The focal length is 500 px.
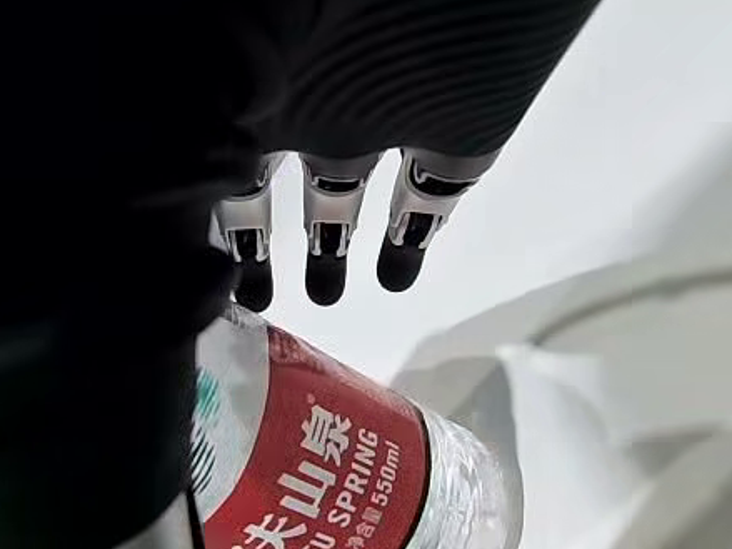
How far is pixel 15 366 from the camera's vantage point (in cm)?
4.5

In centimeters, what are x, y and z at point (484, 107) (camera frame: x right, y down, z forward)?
(1.6, -2.3, 7.7)

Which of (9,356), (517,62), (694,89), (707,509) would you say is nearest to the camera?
(9,356)

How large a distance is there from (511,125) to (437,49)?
2.8 cm

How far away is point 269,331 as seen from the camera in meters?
0.105

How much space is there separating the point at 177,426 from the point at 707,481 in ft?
0.392

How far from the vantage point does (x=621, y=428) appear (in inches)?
5.24

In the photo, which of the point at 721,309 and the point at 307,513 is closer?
the point at 307,513

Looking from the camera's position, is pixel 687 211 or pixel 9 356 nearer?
pixel 9 356

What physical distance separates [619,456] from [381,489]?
0.206 feet

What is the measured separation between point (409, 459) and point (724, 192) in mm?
105

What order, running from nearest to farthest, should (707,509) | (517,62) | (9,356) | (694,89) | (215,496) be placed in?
(9,356) < (517,62) < (215,496) < (707,509) < (694,89)

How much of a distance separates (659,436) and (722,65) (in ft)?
0.344

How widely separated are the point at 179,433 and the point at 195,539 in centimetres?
2.7

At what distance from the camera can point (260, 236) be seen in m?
0.138

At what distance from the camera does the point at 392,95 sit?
69 mm

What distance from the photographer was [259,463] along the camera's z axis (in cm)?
9.5

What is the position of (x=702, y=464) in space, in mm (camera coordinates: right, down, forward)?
(76, 44, 122)

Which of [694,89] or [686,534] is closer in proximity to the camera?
[686,534]

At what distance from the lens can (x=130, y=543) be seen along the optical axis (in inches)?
2.17

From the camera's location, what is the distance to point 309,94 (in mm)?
66

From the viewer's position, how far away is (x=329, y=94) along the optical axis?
0.219 ft

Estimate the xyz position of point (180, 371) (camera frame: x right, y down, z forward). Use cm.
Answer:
(-2.3, 1.2, 5.9)
